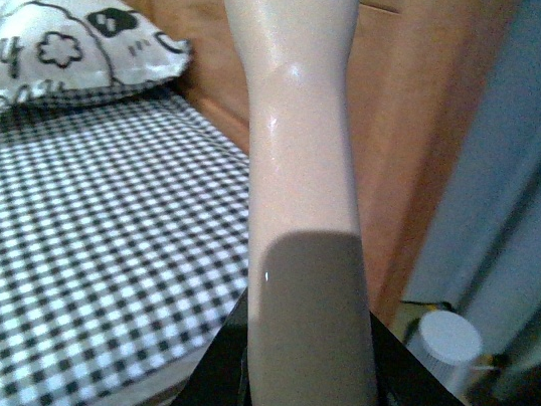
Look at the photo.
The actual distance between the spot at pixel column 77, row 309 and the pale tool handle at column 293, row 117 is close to 39.2cm.
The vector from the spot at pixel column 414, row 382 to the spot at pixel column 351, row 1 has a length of 9.0cm.
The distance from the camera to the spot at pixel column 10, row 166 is 58.8cm.
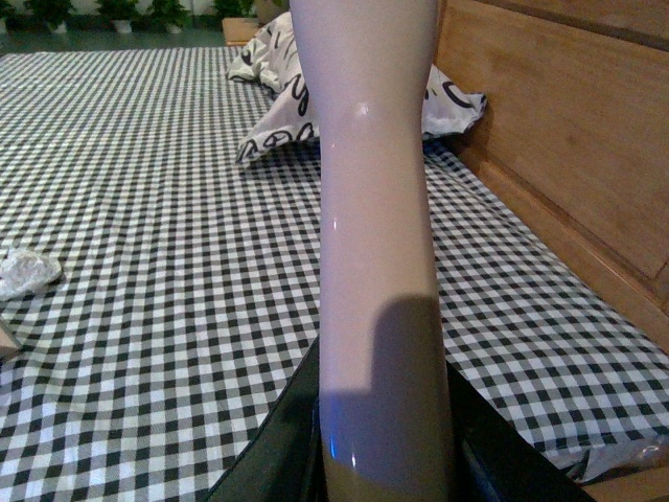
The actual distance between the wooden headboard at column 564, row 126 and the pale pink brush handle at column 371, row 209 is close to 56.2cm.
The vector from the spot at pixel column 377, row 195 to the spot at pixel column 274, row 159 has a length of 68.8cm.
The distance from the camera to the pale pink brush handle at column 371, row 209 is 8.0cm.
